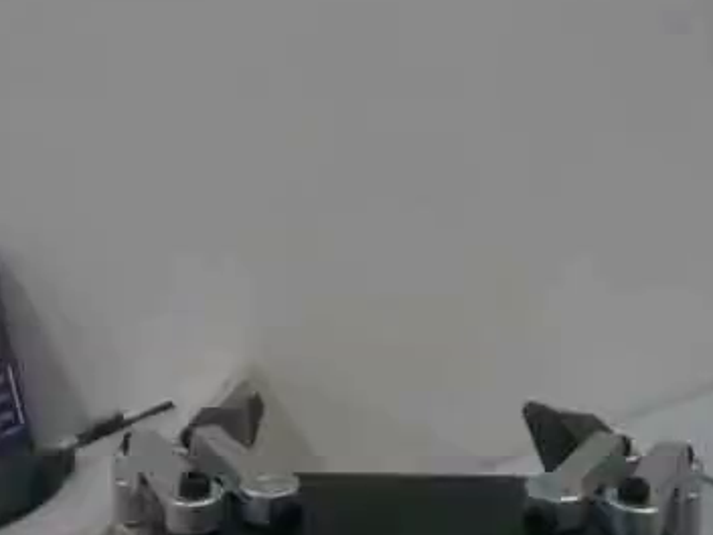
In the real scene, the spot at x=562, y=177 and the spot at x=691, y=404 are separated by 10 inches, point to point.
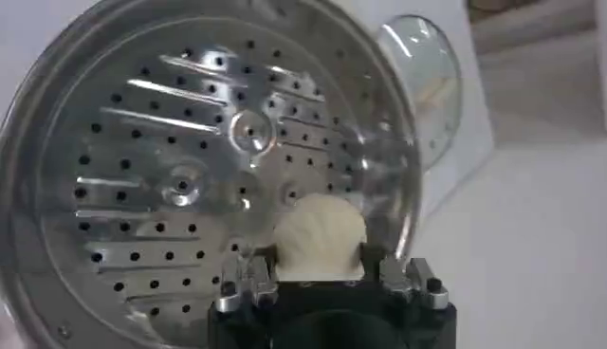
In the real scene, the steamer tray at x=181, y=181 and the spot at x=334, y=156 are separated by 6 inches, point to point.
